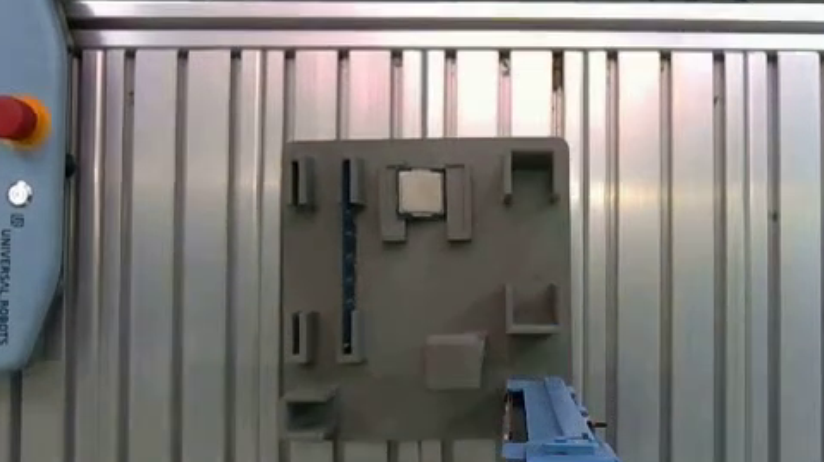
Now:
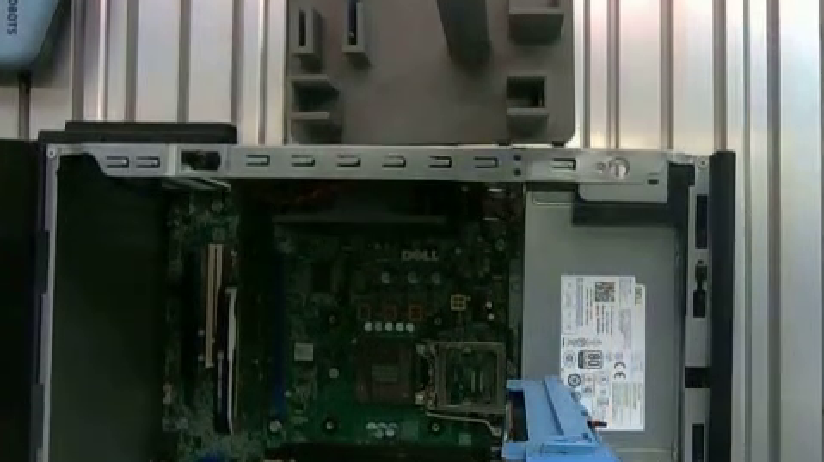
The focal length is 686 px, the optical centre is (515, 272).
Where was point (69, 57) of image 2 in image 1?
[61, 351]
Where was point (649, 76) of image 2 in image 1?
[648, 366]
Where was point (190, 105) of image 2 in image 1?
[183, 397]
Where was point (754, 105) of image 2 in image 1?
[754, 395]
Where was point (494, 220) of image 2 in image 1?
out of view
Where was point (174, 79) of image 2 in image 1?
[167, 370]
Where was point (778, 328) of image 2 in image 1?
out of view
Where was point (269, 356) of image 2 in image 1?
out of view
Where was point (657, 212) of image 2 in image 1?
out of view
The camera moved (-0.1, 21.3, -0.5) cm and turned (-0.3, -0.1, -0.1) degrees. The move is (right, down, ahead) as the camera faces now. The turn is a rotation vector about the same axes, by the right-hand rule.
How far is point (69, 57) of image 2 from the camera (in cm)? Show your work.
Match in image 1: (61, 351)
Lens distortion: small
Corrected for the turn = (61, 351) rotated by (0.3, 0.1, 0.1) degrees = (63, 346)
Disparity in y = 346 − 57 = 289 px
Pixels from centre = 346 − 272 = 74 px
Depth = (focal length × move down − pixels from centre × move ahead) ÷ disparity = (686 × 21.3 − 74 × (-0.5)) ÷ 289 = (14611.8 − (-37)) ÷ 289 = 14648.8 ÷ 289 = 50.7 cm
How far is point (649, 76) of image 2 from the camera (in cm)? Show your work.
Match in image 1: (648, 366)
Lens distortion: small
Corrected for the turn = (648, 366) rotated by (0.3, 0.1, 0.1) degrees = (649, 363)
Disparity in y = 363 − 76 = 287 px
Pixels from centre = 363 − 272 = 91 px
Depth = (focal length × move down − pixels from centre × move ahead) ÷ disparity = (686 × 21.3 − 91 × (-0.5)) ÷ 287 = (14611.8 − (-45.5)) ÷ 287 = 14657.3 ÷ 287 = 51.1 cm
